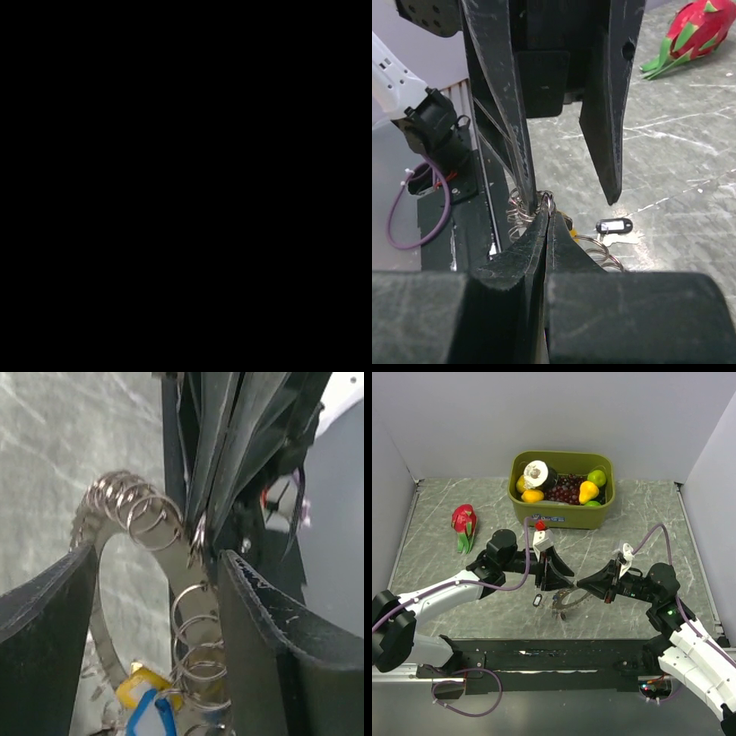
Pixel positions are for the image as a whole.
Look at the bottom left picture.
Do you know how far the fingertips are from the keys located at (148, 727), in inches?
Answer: Looks like 2.6 in.
